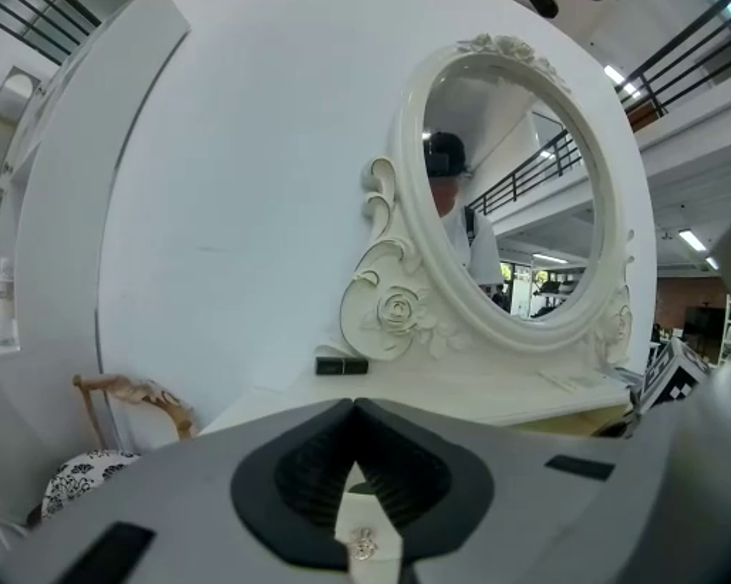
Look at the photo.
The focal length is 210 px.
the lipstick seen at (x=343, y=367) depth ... 276 mm.
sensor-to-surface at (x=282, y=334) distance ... 354 mm.
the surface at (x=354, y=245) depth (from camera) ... 350 mm.
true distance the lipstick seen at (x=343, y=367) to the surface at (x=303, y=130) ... 426 mm.
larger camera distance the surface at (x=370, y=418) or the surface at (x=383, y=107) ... The surface at (x=383, y=107).
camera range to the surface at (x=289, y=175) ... 346 mm.
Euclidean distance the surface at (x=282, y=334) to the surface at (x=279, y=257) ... 134 mm.
